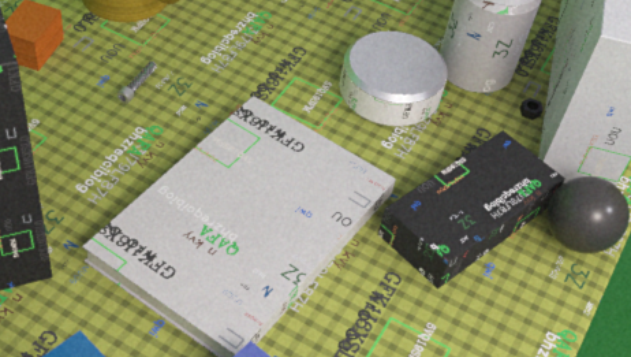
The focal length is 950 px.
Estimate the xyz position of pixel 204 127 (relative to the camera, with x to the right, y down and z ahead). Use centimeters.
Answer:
(-9.0, -4.1, 76.4)

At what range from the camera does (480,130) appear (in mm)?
798

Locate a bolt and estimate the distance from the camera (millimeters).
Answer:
[135, 84], 774 millimeters

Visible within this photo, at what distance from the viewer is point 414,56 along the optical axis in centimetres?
79.6

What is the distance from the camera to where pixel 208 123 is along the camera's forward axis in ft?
2.52

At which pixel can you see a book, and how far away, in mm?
[239,227], 679 mm

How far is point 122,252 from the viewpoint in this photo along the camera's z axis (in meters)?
0.65

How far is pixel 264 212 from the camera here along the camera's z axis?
691mm

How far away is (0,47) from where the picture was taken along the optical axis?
507 mm

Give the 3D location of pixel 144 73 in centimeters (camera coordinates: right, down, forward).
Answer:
(-14.2, -8.7, 78.3)

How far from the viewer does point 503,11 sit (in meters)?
0.76

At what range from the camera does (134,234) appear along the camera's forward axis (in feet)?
2.18

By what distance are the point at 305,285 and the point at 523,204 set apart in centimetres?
17.2
